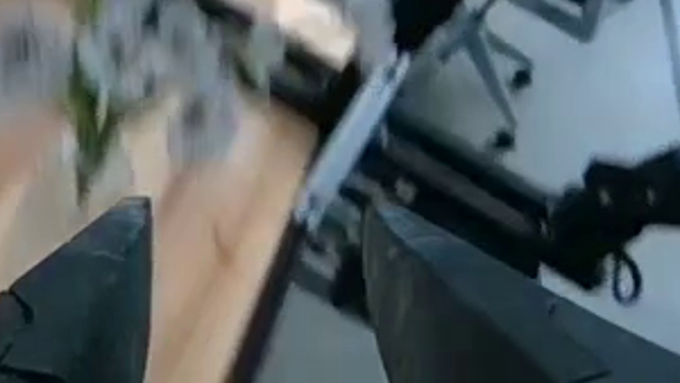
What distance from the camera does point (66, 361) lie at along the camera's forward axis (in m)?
0.065

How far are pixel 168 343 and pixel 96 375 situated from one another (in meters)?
0.413

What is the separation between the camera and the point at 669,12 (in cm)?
389.8

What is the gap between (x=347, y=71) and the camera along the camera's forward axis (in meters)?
0.620

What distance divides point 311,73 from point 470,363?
608 millimetres

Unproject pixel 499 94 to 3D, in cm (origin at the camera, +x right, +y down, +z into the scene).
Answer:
(51.3, -32.8, 254.4)

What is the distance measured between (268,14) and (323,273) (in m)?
0.257

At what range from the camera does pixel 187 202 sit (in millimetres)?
542

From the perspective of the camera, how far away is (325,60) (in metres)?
0.694

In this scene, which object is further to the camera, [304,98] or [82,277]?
[304,98]

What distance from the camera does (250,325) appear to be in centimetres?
51.4

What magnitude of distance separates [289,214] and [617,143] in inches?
99.43

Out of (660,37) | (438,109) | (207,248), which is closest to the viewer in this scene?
(207,248)

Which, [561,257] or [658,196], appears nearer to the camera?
[658,196]

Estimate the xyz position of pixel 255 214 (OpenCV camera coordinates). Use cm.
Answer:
(-6.8, 1.7, 57.2)

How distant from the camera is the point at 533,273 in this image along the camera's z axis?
0.706 metres

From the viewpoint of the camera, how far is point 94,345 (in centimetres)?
7.4

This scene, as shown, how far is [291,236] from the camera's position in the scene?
0.577m

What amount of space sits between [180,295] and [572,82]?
2.722m

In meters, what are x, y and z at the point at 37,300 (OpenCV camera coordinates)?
(-0.030, 0.011, 0.071)

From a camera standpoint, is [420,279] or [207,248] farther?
[207,248]

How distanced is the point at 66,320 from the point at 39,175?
0.457 metres

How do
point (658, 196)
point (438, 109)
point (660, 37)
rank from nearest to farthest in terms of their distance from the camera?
point (658, 196) < point (438, 109) < point (660, 37)
